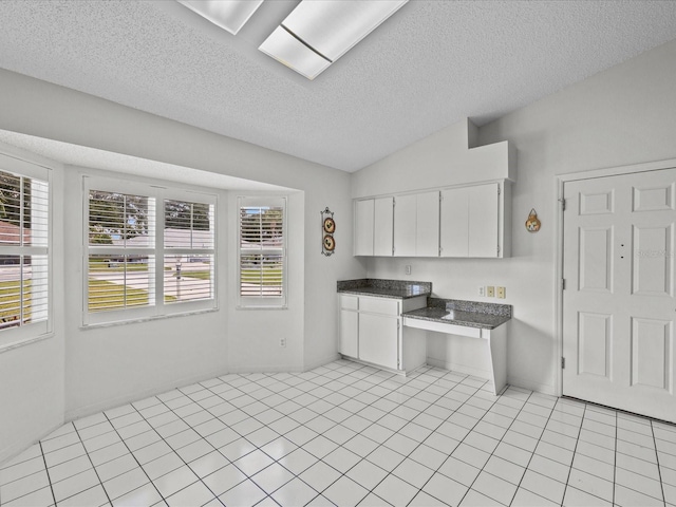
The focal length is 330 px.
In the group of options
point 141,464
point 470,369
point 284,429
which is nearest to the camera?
point 141,464

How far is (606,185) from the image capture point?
298 cm

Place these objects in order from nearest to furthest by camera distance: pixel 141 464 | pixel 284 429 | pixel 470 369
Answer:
pixel 141 464
pixel 284 429
pixel 470 369

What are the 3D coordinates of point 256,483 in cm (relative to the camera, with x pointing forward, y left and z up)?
(204, 50, -140)

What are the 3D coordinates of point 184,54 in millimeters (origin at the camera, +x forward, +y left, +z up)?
(2084, 957, 1240)

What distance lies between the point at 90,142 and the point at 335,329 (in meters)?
3.15

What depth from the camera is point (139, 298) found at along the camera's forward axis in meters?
3.21

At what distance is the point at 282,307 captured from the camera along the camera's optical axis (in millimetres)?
3939

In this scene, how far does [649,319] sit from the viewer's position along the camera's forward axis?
9.23 feet

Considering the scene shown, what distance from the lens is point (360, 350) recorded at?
161 inches

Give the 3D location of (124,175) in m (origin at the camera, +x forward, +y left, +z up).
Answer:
(3.08, 1.97, 0.71)

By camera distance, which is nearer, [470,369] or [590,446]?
[590,446]

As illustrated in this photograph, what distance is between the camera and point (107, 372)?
2979 millimetres

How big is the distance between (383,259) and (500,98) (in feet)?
7.48

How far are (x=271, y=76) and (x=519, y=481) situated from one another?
3.14 meters

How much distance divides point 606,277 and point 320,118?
2962 mm

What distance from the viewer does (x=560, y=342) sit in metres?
3.24

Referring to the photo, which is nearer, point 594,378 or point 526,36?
point 526,36

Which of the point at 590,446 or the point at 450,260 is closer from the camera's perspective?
the point at 590,446

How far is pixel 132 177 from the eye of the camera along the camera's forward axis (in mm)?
3127

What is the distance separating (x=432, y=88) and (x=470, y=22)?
2.25 ft

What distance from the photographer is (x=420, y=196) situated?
3879 mm

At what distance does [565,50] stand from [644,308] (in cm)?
222
